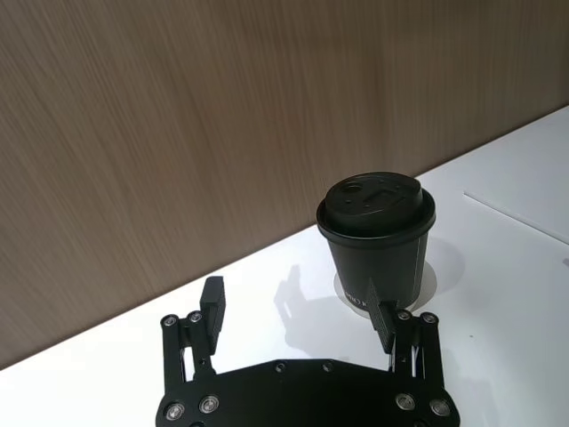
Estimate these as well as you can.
Q: How much distance separates the camera from the spot at (468,155)? Answer in m.
A: 0.534 m
Q: How much distance separates the camera from the spot at (317,277)? Answer in m.
A: 0.371 m
Q: How much distance separates the camera from the spot at (472,324)? Answer in m.
A: 0.279 m
Q: How much distance separates the camera from the spot at (357,302)? Answer in m.
A: 0.293 m
